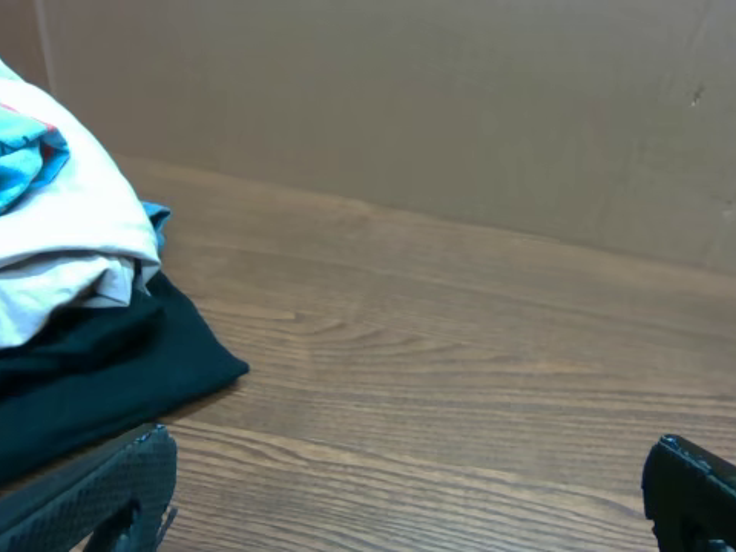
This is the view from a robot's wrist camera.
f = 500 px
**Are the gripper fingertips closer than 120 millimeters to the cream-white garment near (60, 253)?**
no

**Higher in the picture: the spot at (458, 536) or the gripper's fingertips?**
In the picture, the gripper's fingertips appear higher than the spot at (458, 536).

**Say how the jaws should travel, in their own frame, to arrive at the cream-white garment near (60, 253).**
Go 177 millimeters to the left, 26 millimeters down and 157 millimeters forward.

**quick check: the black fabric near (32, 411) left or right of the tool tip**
It's left for the black fabric near (32, 411).

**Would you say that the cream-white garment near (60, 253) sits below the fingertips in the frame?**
No.

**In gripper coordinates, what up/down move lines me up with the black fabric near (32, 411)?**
The TCP, moving up or down in the end effector's frame to center on the black fabric near (32, 411), needs to go 94 millimeters down.

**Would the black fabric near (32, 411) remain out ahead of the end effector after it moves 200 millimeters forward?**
no

